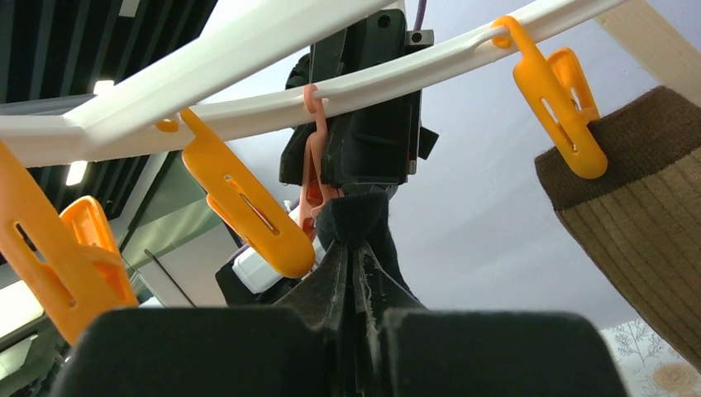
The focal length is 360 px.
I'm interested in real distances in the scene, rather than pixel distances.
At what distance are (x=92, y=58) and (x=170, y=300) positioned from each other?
1543mm

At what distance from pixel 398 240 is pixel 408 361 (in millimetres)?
731

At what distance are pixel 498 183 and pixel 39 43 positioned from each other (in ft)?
7.808

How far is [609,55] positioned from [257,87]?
0.634m

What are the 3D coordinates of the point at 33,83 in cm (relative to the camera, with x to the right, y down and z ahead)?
(-184.3, -68.2, 203.2)

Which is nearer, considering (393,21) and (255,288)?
(393,21)

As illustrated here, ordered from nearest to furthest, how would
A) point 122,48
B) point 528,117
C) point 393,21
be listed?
point 393,21, point 528,117, point 122,48

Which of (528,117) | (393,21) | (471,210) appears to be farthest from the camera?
(471,210)

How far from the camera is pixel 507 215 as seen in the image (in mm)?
623

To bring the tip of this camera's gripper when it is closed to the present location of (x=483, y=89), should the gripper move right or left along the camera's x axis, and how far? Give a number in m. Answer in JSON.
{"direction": "right", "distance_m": 0.207}

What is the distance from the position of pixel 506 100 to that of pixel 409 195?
9.60 inches

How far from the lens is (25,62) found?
1.912m

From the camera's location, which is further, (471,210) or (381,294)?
(471,210)

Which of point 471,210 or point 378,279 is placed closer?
point 378,279

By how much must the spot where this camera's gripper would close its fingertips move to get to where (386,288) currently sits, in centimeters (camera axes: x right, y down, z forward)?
(0.9, 0.3, -6.0)

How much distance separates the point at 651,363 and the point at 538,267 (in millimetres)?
201

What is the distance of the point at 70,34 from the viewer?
1924 mm

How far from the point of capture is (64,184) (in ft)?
9.732

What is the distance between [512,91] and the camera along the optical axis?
0.549 m

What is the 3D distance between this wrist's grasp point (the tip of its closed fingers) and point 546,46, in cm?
51.7

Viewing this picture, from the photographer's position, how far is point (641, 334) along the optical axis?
515 mm

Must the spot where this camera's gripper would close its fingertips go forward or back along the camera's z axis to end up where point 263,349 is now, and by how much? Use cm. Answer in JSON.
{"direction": "back", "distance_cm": 11.8}

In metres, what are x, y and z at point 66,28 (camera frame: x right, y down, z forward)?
(-1.532, -0.928, 1.883)

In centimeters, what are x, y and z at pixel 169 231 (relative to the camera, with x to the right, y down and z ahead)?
(-206.6, 32.0, 399.0)

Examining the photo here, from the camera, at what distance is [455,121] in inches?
23.91

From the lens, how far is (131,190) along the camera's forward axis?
382.3 cm

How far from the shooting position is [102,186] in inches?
134.43
